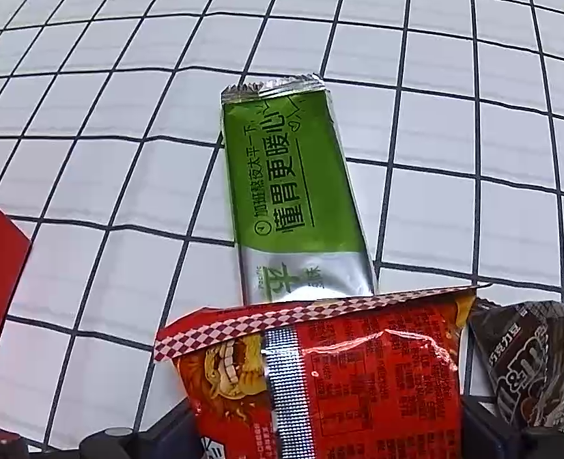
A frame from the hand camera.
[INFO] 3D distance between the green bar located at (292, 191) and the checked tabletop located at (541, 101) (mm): 141
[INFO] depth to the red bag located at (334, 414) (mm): 126
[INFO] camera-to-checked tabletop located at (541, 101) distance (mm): 229
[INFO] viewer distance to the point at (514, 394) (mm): 147
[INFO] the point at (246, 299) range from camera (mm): 175
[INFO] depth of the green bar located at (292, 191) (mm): 190
